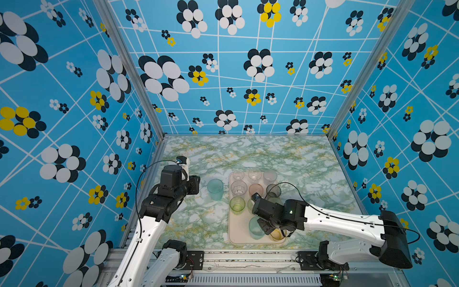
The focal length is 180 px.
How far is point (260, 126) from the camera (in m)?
1.23
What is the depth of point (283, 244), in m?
0.79
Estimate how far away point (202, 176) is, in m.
1.02
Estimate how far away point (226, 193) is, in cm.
95.6
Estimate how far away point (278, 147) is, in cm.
116.0
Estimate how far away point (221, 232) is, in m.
0.83
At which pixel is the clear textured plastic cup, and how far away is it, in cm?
(268, 175), 93.7 cm
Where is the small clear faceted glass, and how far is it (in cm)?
(254, 175), 88.1 cm
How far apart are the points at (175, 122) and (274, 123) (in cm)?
67.8
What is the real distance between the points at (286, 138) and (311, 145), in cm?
16.3
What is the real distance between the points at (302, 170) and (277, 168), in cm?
14.7
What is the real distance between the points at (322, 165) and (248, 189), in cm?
51.4
